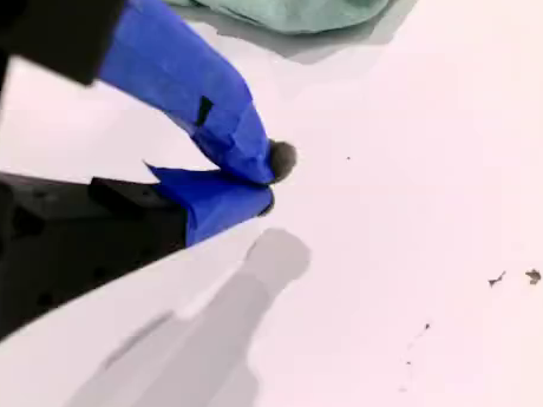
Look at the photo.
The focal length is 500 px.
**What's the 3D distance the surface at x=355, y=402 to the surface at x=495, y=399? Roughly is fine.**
3 cm

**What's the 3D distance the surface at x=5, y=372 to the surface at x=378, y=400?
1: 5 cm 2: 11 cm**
2

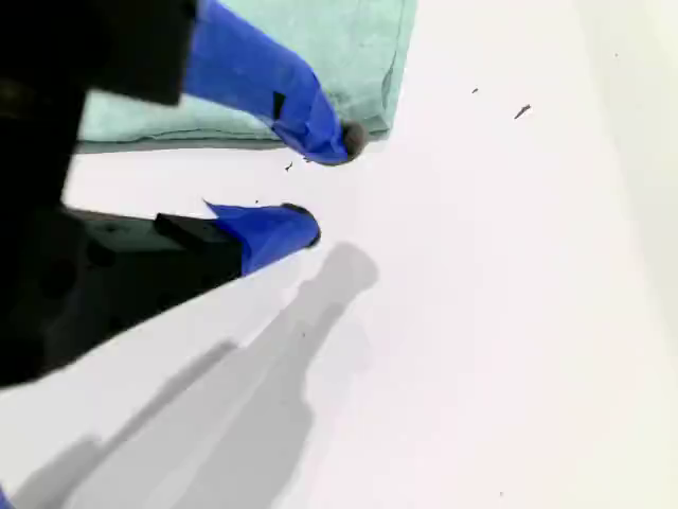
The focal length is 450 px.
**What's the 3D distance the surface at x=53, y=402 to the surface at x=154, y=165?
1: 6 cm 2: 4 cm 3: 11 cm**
3

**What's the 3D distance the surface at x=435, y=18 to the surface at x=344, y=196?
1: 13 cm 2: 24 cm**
1

